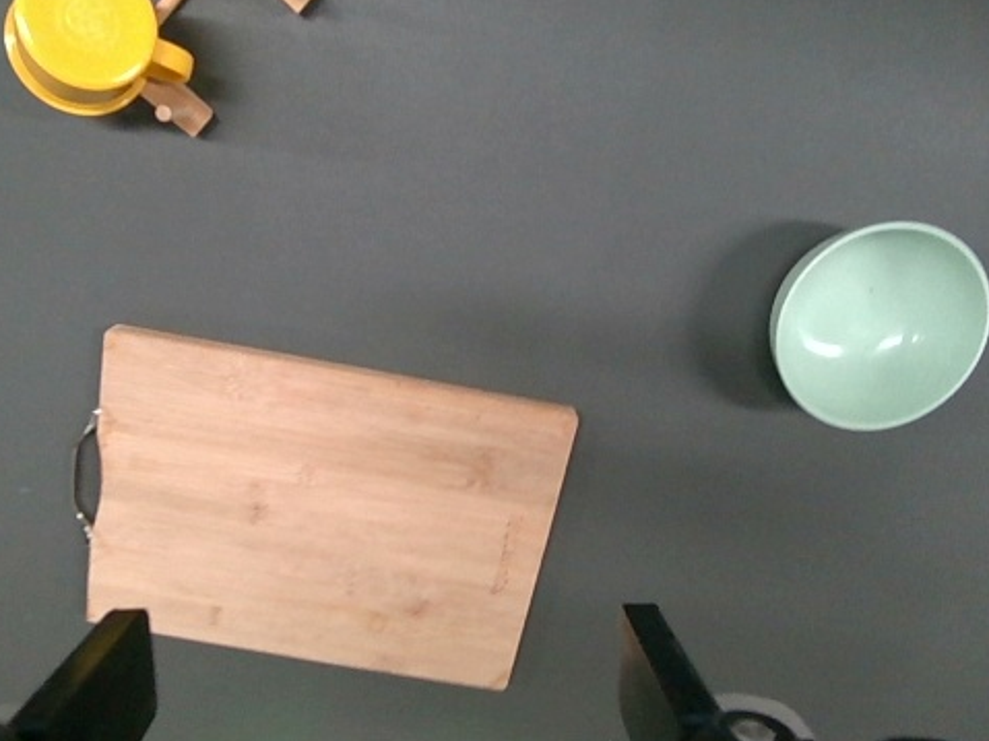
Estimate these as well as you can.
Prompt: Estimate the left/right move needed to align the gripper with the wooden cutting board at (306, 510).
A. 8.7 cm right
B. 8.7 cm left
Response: B.

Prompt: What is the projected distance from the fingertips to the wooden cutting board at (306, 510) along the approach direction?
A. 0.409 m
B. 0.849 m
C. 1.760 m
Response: A.

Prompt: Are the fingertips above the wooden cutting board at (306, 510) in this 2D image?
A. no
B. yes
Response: A.

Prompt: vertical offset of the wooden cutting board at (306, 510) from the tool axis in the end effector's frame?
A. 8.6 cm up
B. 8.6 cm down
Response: B.

